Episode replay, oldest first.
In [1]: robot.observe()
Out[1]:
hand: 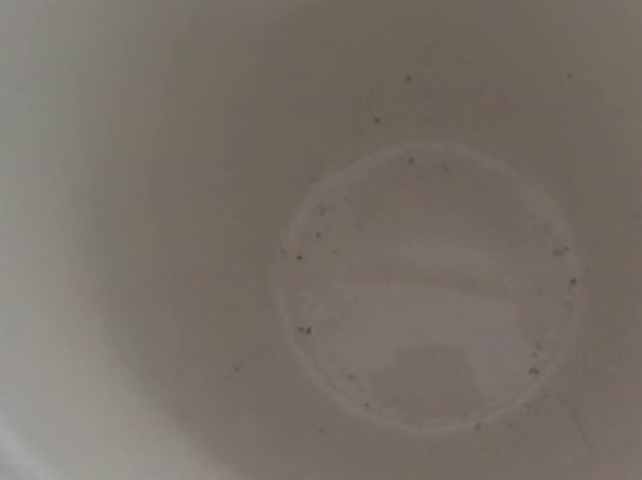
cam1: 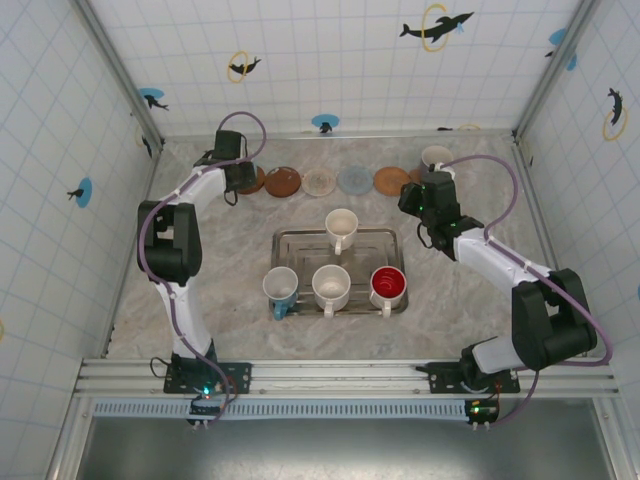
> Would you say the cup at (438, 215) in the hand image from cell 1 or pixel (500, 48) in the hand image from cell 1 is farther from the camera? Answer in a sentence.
The cup at (438, 215) in the hand image from cell 1 is further.
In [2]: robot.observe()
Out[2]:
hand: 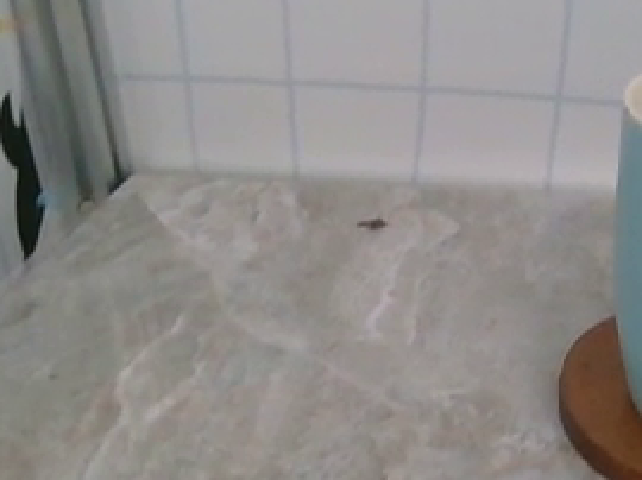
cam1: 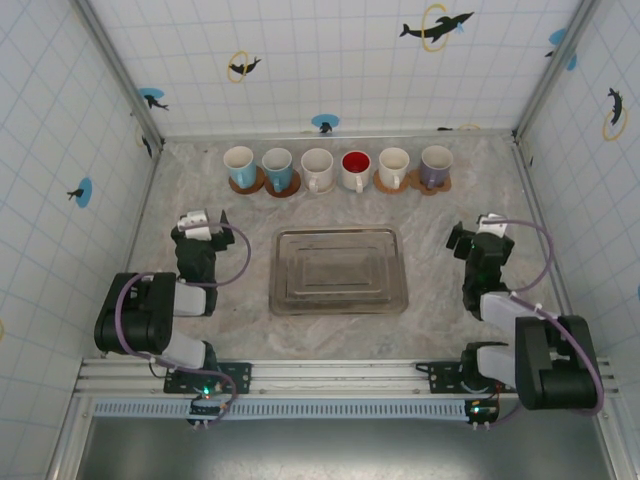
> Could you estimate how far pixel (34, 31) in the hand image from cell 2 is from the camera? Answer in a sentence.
The depth is 50.8 cm.
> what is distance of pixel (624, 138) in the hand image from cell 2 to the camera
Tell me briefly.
25.4 cm, roughly.
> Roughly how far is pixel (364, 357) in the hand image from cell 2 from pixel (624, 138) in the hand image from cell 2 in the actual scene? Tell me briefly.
Straight line: 14.3 cm.
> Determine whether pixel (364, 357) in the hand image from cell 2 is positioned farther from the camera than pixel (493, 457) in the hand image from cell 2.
yep
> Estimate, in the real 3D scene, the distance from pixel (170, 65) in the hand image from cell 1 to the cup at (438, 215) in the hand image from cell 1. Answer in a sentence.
They're about 7.0 cm apart.
